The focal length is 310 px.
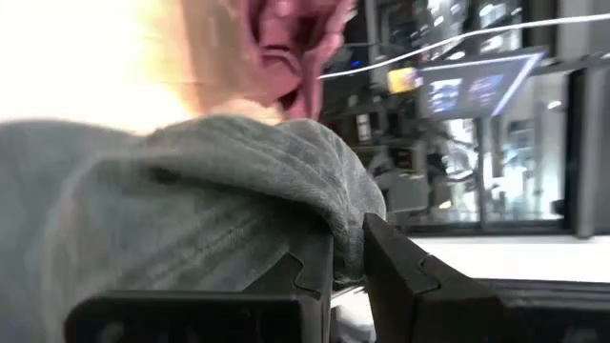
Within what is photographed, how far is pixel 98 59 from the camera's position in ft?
0.934

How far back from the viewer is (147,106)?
0.334 meters

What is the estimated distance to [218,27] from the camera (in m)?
0.451

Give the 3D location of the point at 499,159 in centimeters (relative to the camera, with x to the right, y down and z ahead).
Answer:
(207.5, -16.1, 330.9)

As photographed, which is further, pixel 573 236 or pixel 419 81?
pixel 573 236

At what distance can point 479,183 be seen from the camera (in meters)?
3.411

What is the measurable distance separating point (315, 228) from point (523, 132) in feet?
12.598

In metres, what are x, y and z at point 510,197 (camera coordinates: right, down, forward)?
(2.235, 0.256, 3.376)

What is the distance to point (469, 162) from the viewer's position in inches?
133.06

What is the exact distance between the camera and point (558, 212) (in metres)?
3.262

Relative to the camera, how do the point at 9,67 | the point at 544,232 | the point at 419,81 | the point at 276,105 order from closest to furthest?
the point at 9,67 < the point at 276,105 < the point at 419,81 < the point at 544,232

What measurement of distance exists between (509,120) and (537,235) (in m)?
1.242

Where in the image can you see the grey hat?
(181, 210)

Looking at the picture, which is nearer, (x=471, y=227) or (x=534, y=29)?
(x=534, y=29)

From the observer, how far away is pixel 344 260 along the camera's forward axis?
0.096m

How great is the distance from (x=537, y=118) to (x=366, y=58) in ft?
9.388

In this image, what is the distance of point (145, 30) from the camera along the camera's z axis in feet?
1.115

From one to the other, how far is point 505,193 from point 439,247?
3.083ft
